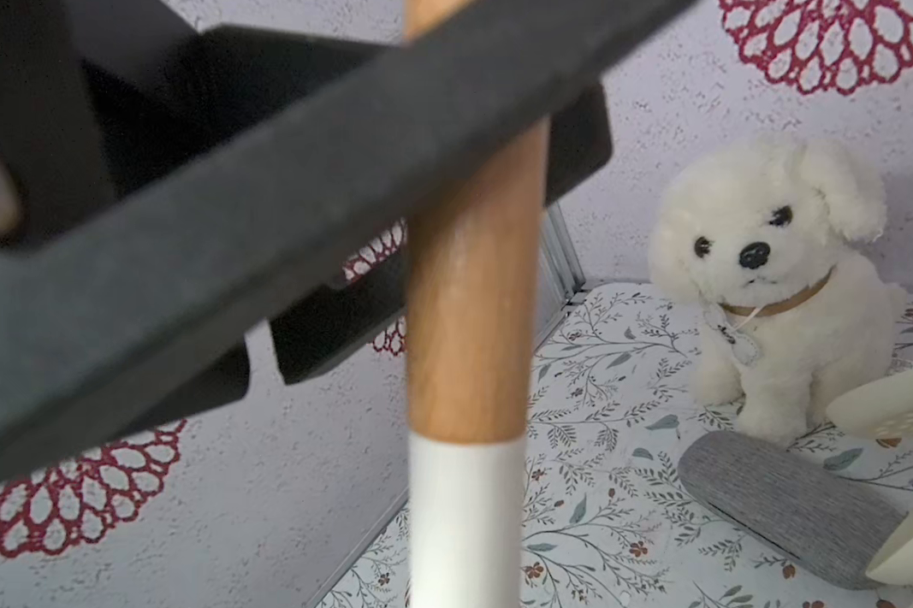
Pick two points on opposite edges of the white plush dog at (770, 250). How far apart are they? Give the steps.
Real span: about 22.5 cm
Endpoints: (749, 143), (806, 431)
Span in pixels = sqrt((806 - 749)^2 + (431 - 143)^2) = 294 px
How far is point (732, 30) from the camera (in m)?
0.530
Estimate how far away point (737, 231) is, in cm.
39.3
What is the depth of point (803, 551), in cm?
38.9
